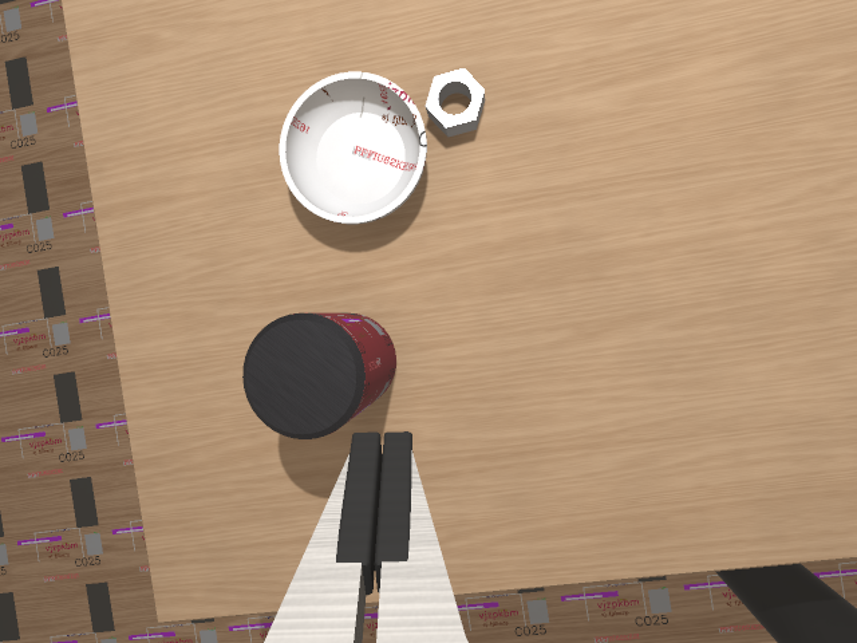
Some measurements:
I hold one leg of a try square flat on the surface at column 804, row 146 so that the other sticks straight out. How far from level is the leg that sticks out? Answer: 90°
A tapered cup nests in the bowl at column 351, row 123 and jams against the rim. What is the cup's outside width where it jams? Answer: 98 mm
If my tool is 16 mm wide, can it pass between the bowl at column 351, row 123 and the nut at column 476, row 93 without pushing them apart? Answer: No
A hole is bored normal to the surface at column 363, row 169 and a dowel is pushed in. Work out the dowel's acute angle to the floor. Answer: 90°
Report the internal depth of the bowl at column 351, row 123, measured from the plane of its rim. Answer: 25 mm
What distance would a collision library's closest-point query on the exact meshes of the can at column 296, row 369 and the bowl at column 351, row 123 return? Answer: 65 mm
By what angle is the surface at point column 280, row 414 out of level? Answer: 0°
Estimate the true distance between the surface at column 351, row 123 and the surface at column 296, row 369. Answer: 204 mm
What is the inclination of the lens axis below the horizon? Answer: 83°
